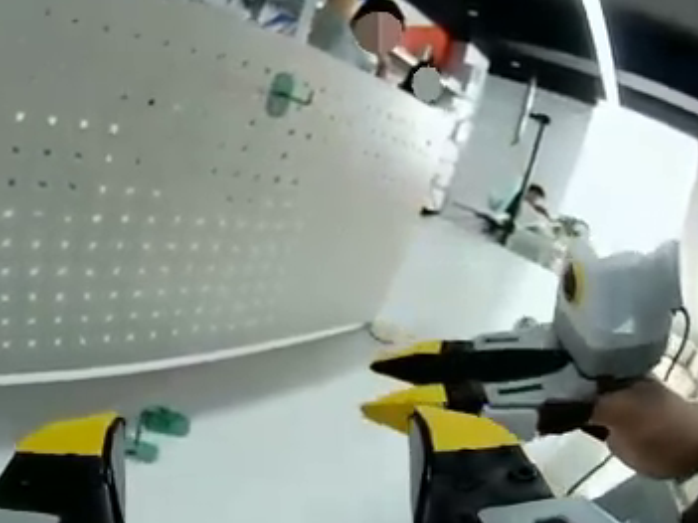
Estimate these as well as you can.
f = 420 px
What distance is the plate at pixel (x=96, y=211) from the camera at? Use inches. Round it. 12in.
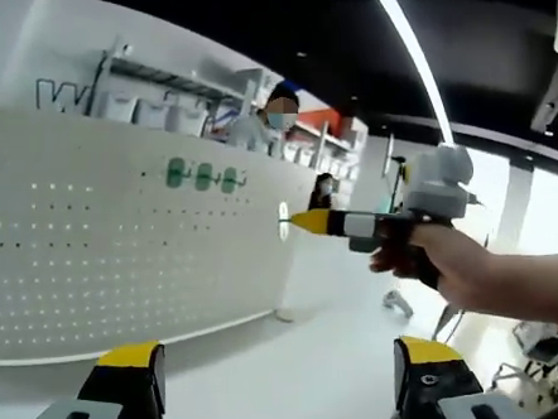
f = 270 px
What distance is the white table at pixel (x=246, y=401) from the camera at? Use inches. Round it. 13in.
